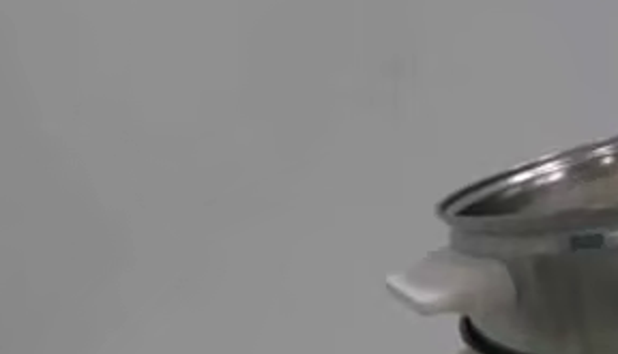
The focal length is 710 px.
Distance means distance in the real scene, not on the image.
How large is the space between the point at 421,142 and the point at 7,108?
14.98 inches

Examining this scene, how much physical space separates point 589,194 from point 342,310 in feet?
0.96

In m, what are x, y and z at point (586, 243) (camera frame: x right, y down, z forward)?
(0.111, 0.026, 0.276)

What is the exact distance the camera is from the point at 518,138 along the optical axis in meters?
0.71

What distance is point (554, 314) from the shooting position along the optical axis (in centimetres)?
29.2

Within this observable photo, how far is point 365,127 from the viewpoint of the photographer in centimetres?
68.8

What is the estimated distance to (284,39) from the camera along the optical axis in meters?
0.68

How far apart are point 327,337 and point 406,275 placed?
1.168 ft

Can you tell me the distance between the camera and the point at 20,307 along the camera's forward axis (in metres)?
0.65

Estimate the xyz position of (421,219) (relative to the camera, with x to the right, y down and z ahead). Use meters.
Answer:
(0.112, 0.043, 0.699)

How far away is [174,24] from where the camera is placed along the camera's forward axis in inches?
26.07

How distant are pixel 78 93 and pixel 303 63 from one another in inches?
8.09

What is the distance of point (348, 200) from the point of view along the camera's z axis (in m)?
0.69

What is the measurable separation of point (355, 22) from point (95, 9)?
0.23m

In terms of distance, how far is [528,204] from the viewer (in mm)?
469

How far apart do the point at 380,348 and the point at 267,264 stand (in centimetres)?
14.3

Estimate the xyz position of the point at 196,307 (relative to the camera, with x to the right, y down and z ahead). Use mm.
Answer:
(-107, 125, 672)

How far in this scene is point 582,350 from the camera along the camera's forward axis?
0.28 meters

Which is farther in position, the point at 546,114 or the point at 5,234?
the point at 546,114
